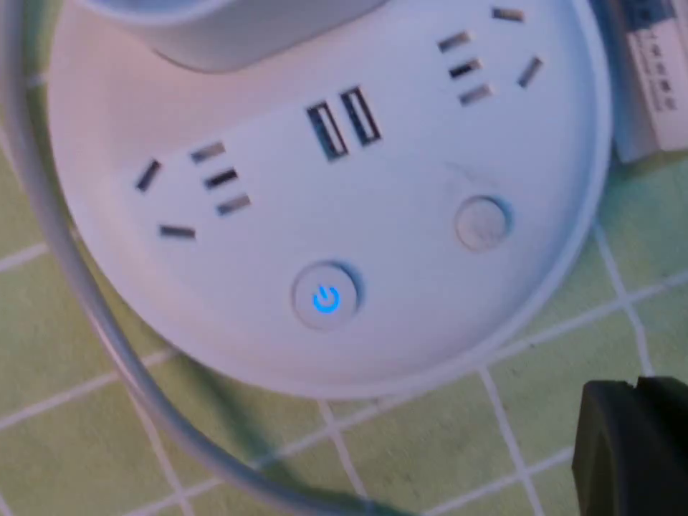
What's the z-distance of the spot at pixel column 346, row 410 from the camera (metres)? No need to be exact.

0.19

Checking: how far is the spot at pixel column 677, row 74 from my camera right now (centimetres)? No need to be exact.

16

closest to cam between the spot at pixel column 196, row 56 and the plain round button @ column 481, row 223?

spot at pixel column 196, row 56

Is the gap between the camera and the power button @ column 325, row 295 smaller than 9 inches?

yes

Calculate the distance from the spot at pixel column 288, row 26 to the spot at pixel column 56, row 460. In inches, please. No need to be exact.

6

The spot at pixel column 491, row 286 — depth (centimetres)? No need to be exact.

16

